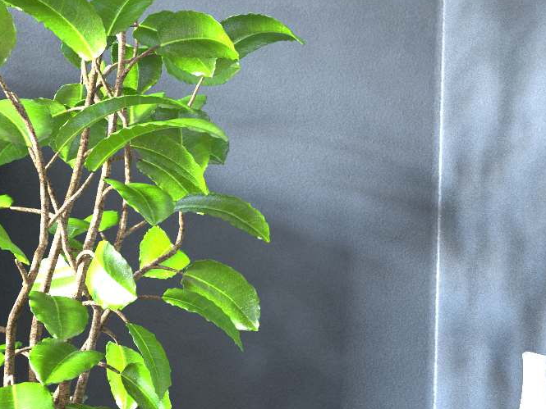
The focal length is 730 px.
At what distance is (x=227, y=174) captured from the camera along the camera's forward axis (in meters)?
2.20

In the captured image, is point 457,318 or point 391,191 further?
point 391,191

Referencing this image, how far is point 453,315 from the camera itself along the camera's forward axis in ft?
7.12

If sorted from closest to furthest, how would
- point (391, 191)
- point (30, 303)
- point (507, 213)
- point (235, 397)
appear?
point (30, 303)
point (507, 213)
point (235, 397)
point (391, 191)

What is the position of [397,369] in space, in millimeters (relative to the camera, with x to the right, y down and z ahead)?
(382, 503, 2228)

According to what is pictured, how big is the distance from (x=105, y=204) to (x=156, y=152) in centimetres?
84

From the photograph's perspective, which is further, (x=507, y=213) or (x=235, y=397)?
(x=235, y=397)

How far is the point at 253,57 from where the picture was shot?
2.28 metres

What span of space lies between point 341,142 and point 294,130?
155mm

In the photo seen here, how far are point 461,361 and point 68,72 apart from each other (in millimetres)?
1417

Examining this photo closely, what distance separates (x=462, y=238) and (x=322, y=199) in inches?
17.4

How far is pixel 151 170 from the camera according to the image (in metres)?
1.45

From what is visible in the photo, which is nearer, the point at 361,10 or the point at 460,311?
the point at 460,311

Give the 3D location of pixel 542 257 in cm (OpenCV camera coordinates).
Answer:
(65, 13, 173)

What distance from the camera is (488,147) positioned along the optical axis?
2.05 m

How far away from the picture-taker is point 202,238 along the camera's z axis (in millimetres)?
2162

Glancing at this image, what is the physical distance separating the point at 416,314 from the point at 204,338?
0.66 metres

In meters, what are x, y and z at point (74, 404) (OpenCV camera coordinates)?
(-0.33, 0.34, 1.27)

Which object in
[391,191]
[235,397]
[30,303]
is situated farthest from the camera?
[391,191]

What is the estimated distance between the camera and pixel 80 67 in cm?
170

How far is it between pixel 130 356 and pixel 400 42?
1.42 meters

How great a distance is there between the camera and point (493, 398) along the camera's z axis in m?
1.90

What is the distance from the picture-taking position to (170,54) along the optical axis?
5.36 feet
